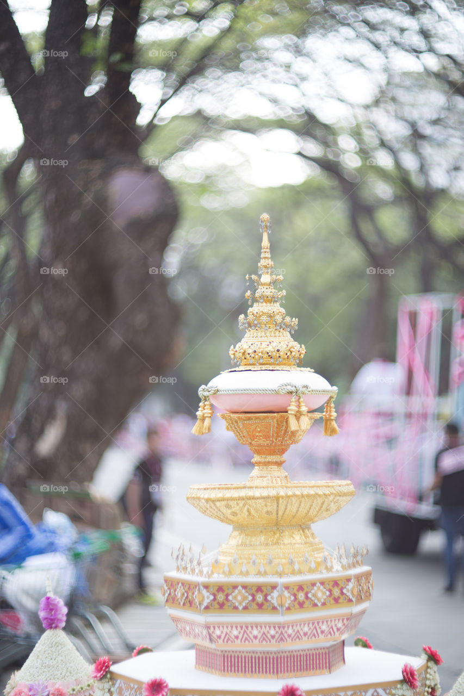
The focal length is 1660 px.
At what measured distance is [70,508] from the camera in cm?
1449

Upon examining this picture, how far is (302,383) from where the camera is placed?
22.2ft

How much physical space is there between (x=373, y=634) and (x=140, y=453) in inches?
241

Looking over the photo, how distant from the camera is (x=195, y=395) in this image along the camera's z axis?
64937mm

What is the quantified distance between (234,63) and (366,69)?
4.49 feet

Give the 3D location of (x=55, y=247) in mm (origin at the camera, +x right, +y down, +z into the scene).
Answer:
(-1627, -932, 15312)

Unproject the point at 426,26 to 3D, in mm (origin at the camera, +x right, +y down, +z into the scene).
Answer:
(1864, -3089, 15922)

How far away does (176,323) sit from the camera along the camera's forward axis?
1552 cm

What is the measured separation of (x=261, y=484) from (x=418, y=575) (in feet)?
39.0

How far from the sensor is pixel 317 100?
17.4 m

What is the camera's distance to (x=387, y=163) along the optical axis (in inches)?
779

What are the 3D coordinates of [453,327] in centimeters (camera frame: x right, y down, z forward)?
(249, -23, 1869)

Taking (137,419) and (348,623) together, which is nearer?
(348,623)

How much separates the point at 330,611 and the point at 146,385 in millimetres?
9864

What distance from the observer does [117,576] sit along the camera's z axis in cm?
1268

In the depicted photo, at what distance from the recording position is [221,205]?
27.9 metres

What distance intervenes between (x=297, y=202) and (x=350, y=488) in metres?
24.9

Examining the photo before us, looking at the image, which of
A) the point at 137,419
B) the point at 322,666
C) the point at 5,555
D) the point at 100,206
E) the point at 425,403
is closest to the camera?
the point at 322,666

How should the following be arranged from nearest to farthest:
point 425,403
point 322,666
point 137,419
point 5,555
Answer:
point 322,666 → point 5,555 → point 425,403 → point 137,419

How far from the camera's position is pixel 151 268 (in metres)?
15.1

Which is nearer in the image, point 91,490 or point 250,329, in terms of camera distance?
point 250,329

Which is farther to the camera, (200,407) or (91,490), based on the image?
(91,490)

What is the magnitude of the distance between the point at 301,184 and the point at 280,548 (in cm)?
1798
